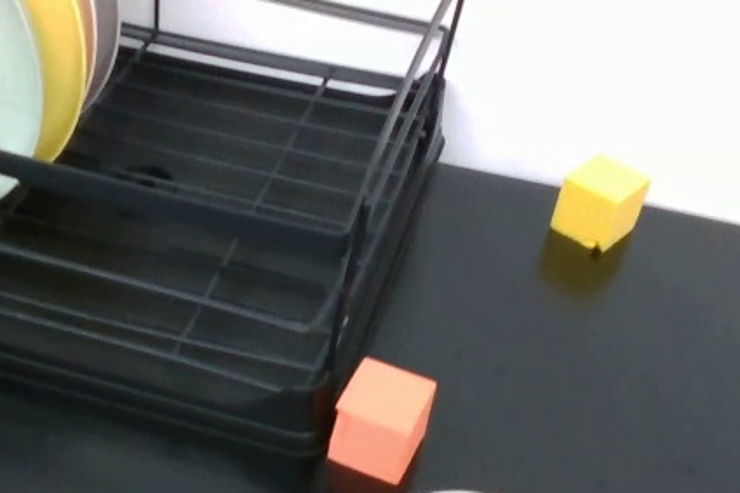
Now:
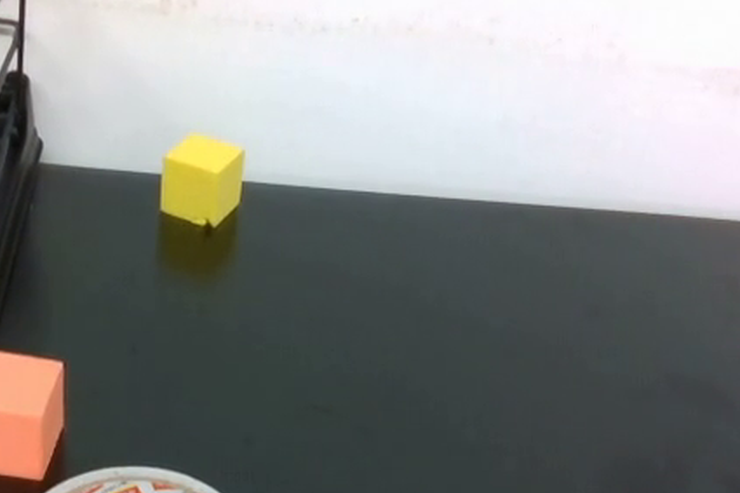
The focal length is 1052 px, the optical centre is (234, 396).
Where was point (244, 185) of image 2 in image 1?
[643, 209]
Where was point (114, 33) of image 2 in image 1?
[538, 45]
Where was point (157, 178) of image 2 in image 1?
[554, 193]
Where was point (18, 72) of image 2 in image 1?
[438, 76]
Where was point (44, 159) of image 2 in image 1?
[443, 158]
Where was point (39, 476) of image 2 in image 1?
[395, 480]
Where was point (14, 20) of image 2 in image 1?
[446, 26]
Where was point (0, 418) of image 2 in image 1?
[373, 427]
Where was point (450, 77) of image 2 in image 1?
out of view
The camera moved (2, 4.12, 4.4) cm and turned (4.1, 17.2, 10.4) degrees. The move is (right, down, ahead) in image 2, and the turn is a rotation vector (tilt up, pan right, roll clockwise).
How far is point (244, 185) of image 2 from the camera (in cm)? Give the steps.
Same point in image 1: (643, 209)
Lens distortion: small
Without the rotation = (643, 209) rotated by (-4.1, -17.2, -10.4) degrees = (277, 257)
Parallax in y = 257 − 185 = 72 px
Pixels from centre = 257 − 396 = -139 px
Depth = (focal length × move down − pixels from centre × move ahead) ÷ parallax = (1052 × 4.12 − (-139) × 4.4) ÷ 72 = (4334.24 − (-611.6)) ÷ 72 = 4945.84 ÷ 72 = 68.7 cm
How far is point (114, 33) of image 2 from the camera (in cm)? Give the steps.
Same point in image 1: (538, 45)
Lens distortion: small
Without the rotation = (538, 45) rotated by (-4.1, -17.2, -10.4) degrees = (155, 118)
Parallax in y = 118 − 33 = 85 px
Pixels from centre = 118 − 396 = -278 px
Depth = (focal length × move down − pixels from centre × move ahead) ÷ parallax = (1052 × 4.12 − (-278) × 4.4) ÷ 85 = (4334.24 − (-1223.2)) ÷ 85 = 5557.44 ÷ 85 = 65.4 cm
